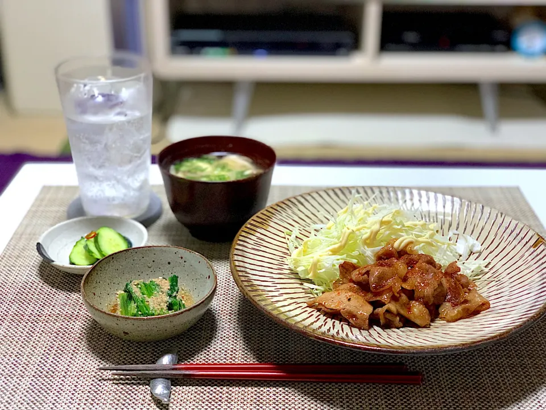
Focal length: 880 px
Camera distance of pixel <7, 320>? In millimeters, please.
694 millimeters
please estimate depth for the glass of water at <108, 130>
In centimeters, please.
79.9 centimeters
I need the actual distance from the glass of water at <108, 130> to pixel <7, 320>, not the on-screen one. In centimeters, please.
20.0 centimeters
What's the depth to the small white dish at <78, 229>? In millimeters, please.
790 millimeters
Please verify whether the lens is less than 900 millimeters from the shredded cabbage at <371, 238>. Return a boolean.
True
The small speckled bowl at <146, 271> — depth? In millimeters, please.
714 millimeters
